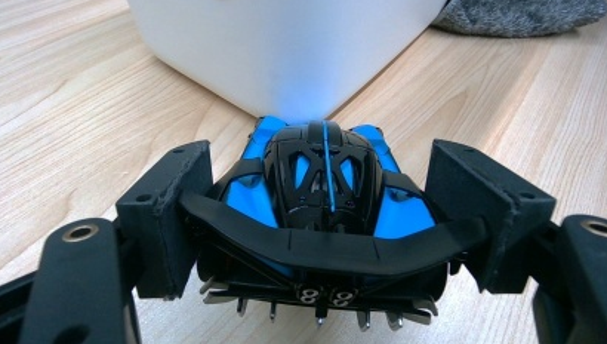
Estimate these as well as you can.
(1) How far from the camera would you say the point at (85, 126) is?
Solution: 20.7 centimeters.
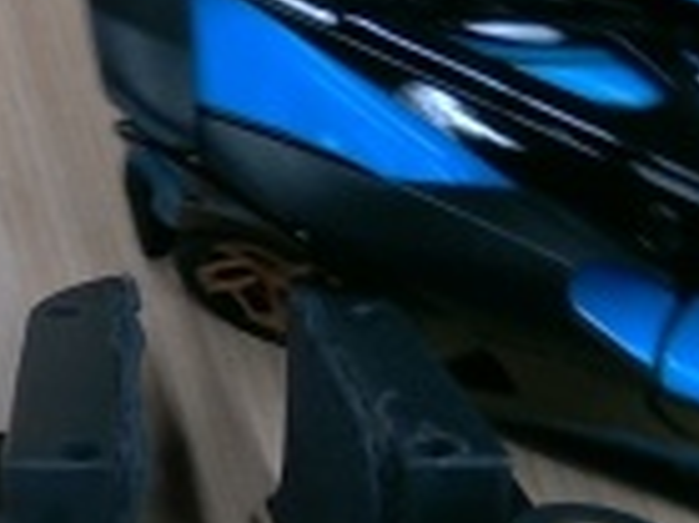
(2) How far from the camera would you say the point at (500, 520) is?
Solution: 7.2 centimeters.
